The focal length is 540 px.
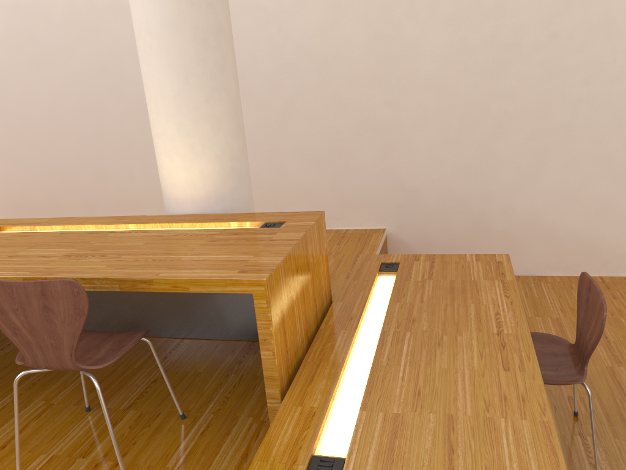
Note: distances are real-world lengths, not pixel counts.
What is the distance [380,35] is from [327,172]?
1.02 m

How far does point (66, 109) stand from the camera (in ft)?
14.6

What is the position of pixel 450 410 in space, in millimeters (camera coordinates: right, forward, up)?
(385, 1522, -492)

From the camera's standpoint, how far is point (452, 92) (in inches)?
145

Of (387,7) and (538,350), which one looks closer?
(538,350)

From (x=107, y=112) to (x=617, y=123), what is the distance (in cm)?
373

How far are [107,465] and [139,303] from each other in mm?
951

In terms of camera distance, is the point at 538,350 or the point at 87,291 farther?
the point at 87,291

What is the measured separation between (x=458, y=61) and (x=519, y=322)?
2207 millimetres

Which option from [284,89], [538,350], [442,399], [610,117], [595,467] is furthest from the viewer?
[284,89]

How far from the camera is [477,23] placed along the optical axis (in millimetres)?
3517

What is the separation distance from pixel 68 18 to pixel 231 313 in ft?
10.0

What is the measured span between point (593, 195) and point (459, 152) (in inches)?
36.8

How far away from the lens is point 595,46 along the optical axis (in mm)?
3392

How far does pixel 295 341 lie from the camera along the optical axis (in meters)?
1.85

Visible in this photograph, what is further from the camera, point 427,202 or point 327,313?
point 427,202

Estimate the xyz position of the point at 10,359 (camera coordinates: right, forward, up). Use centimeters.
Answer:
(-143, 257, -59)

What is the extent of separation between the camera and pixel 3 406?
218 centimetres

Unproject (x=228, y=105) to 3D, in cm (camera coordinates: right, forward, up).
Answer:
(-38, 241, 57)

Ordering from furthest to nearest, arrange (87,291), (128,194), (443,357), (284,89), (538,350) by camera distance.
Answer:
(128,194)
(284,89)
(87,291)
(538,350)
(443,357)

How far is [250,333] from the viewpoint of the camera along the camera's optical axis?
251 centimetres

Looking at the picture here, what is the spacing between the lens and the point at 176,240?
2049 mm

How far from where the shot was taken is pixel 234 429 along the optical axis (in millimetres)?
1898
